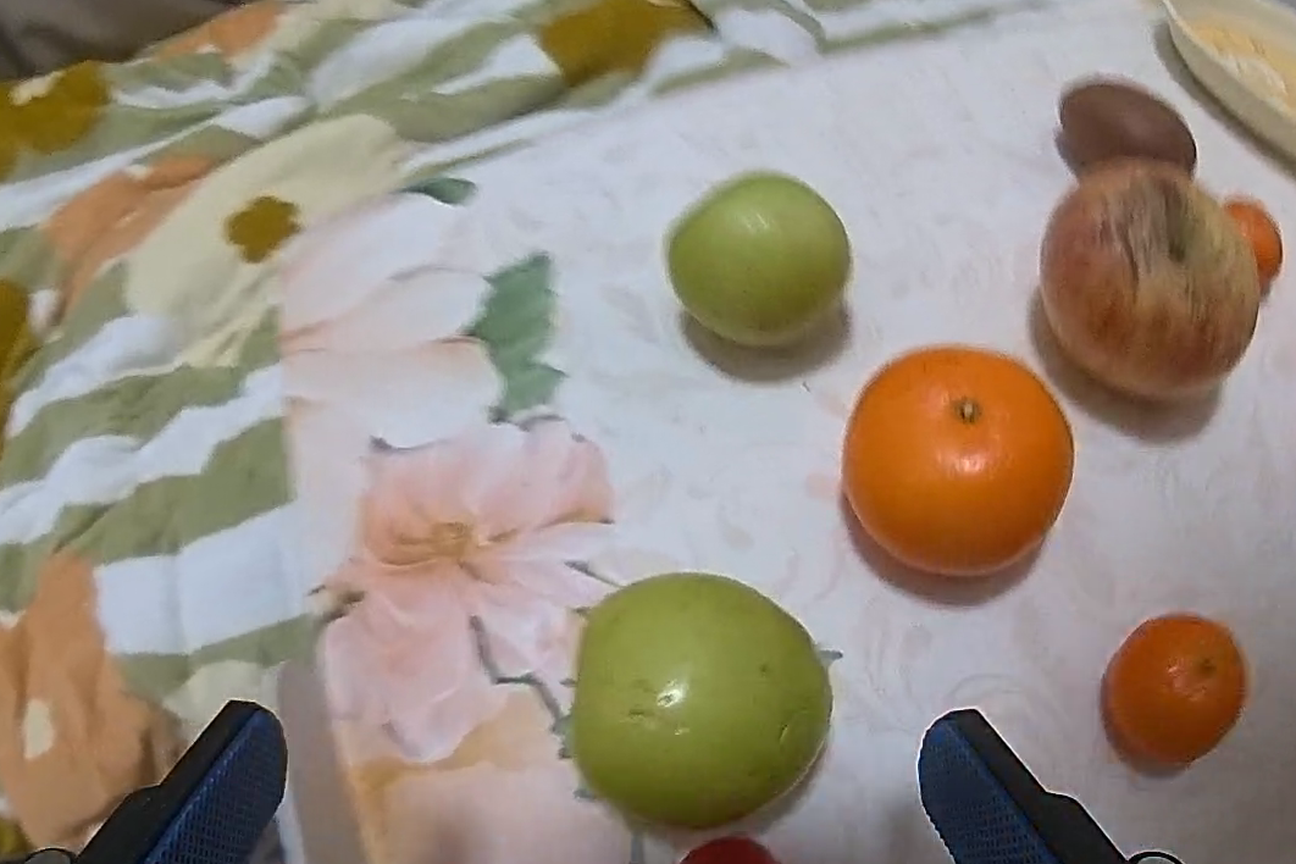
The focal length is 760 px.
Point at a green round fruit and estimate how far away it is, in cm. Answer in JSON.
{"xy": [703, 687], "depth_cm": 13.7}
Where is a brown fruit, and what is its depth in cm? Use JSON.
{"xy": [1109, 120], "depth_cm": 21.3}
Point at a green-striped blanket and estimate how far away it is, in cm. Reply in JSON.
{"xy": [32, 527], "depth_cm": 49.5}
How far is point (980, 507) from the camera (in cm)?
15.2
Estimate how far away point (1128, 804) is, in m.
0.144
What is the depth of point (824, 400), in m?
0.214
